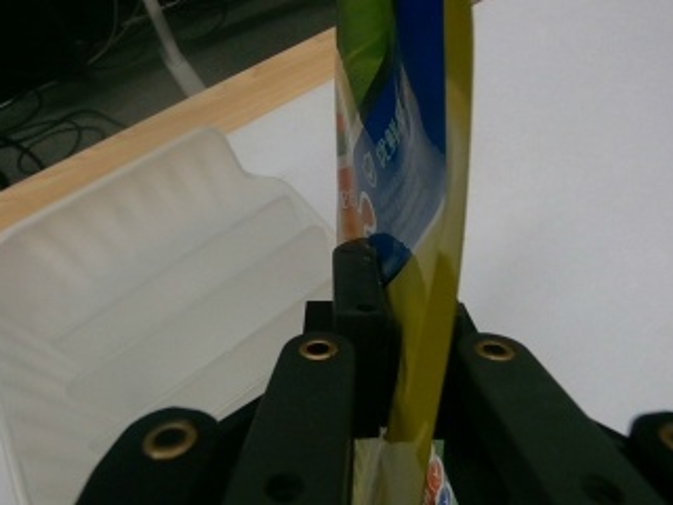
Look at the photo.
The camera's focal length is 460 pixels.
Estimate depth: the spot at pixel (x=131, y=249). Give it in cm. Maybe 23.1cm.
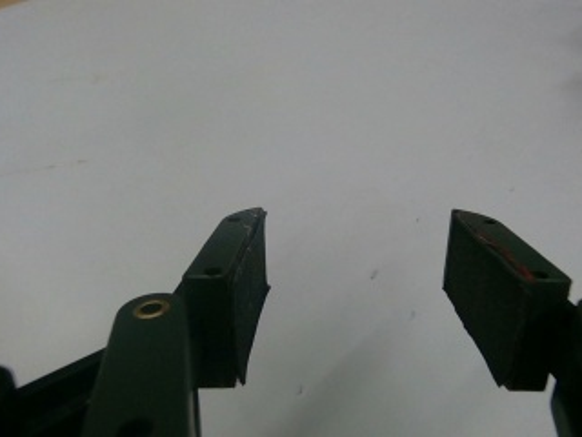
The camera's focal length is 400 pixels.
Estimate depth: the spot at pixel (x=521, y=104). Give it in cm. Maybe 22.5cm.
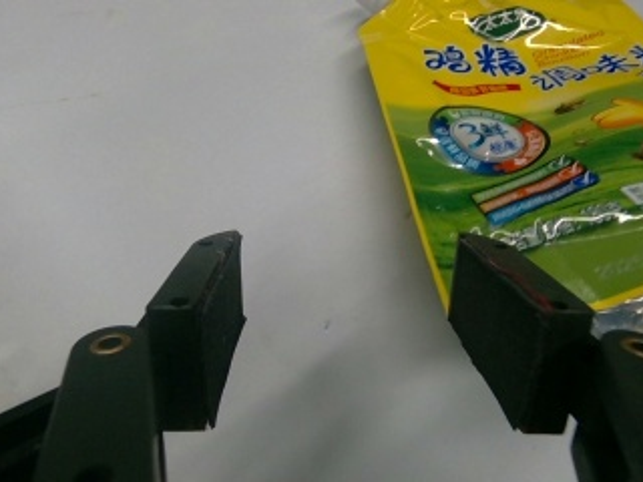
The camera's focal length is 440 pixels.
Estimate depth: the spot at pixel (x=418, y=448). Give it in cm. Maybe 12.1cm.
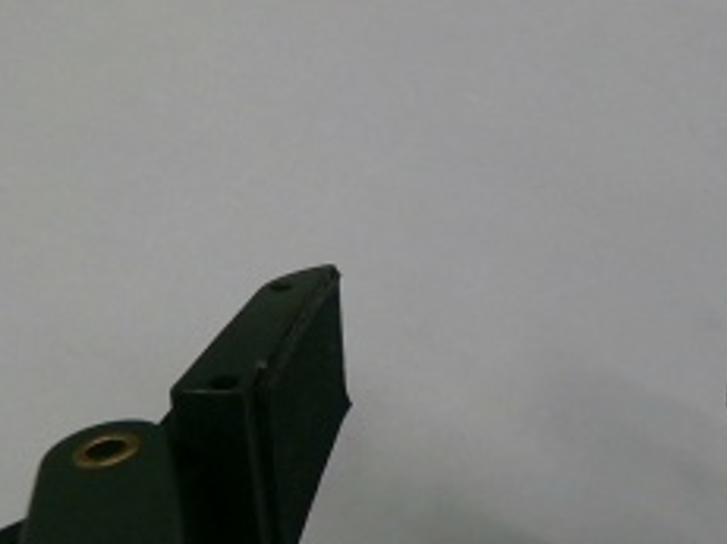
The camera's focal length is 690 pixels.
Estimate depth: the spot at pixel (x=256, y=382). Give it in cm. Maybe 7.2cm.
